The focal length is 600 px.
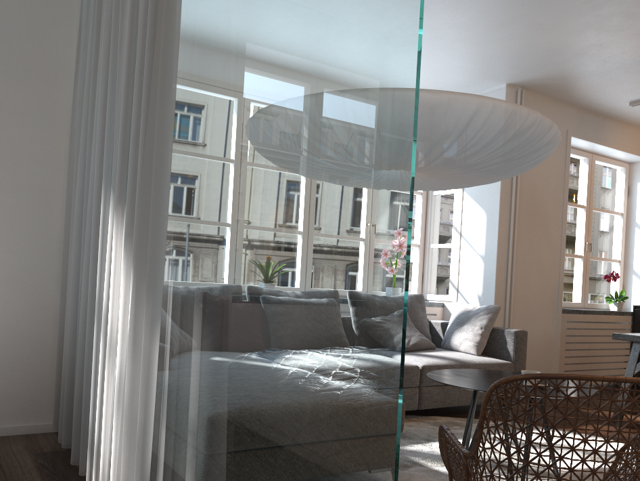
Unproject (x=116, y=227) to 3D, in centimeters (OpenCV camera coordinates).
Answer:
(-77, -5, 227)

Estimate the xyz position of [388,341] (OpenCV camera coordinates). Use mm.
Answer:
(121, 178, 1045)

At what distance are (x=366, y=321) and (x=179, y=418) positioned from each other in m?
1.05

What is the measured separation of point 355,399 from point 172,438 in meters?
1.06

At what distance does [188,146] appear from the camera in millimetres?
2018

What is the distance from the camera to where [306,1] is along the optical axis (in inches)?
55.3

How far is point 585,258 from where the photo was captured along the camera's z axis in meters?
6.37

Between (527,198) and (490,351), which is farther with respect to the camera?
(527,198)

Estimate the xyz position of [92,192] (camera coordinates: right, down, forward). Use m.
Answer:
(-1.02, -0.22, 2.72)

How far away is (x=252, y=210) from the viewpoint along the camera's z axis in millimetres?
1559

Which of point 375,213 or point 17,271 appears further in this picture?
point 17,271

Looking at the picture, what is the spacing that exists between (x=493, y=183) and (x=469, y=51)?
4.05 feet

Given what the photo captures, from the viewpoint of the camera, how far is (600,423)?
4379 millimetres

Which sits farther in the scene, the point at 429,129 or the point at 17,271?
the point at 17,271

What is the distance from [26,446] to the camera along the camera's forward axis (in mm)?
3026

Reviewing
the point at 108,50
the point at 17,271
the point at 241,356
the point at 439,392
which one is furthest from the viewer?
the point at 439,392

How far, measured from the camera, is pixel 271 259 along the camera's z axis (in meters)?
1.45

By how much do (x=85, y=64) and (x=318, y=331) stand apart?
250cm

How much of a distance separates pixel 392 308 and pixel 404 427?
3025 millimetres

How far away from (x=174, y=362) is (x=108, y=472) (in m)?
0.68

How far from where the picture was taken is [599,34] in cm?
434

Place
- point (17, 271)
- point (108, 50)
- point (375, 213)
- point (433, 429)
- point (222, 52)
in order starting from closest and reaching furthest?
point (375, 213) → point (222, 52) → point (108, 50) → point (17, 271) → point (433, 429)

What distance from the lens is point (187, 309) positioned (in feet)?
6.29
